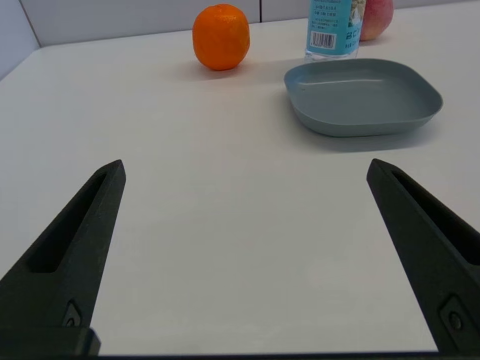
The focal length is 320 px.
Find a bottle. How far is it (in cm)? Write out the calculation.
Location: (335, 16)
Endpoints: (308, 28), (360, 32)
Span in pixels = √((360 − 308)² + (32 − 28)²) = 52 px
True span ≈ 6.0 cm
Depth = focal length × true span ÷ span in pixels = 320 × 6.0 ÷ 52 = 36.9 cm
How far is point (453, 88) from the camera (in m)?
0.342
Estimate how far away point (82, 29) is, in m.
0.574
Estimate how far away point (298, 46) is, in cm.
47.4
